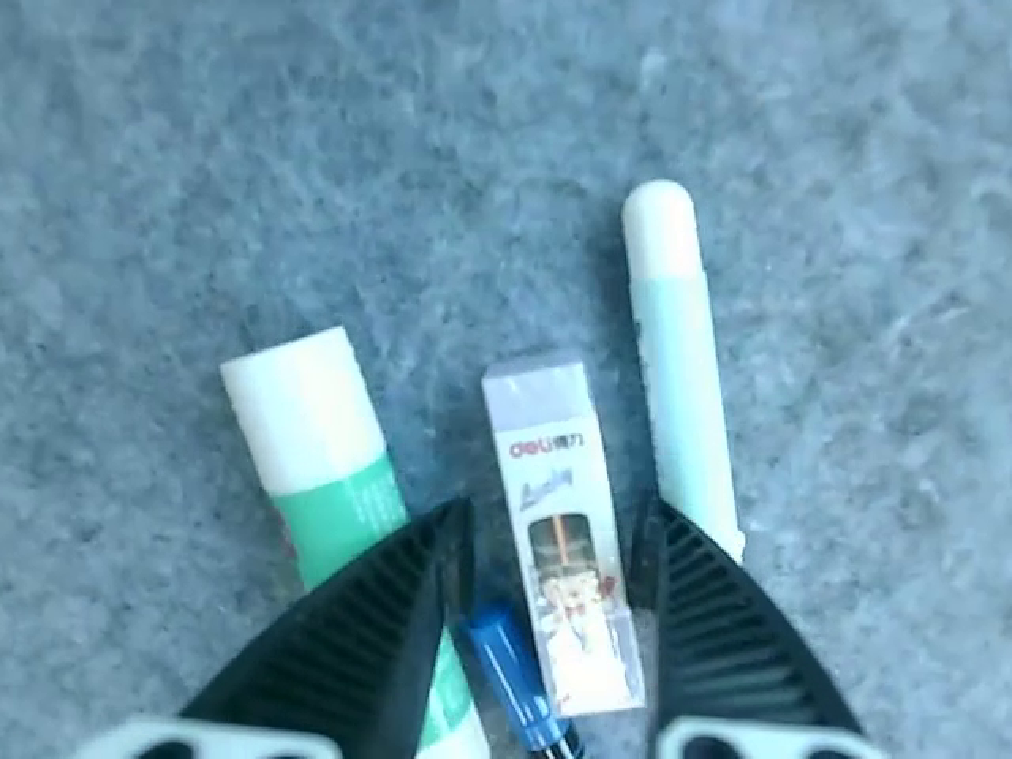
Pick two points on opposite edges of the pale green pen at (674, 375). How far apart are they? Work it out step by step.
True span ≈ 1.2 cm
Opposite edges: (642, 380), (718, 369)
Apparent span = √((718 − 642)² + (380 − 369)²) = 77 px
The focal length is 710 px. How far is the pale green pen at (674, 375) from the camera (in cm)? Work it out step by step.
Distance from the camera = focal length × true span ÷ apparent span = 710 × 1.2 ÷ 77 = 11.1 cm
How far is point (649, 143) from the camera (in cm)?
11.2
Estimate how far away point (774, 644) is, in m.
0.09
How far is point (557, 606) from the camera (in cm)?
11.3
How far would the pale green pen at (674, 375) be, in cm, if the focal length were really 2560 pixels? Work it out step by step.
Distance from the camera = focal length × true span ÷ apparent span = 2560 × 1.2 ÷ 77 = 39.9 cm
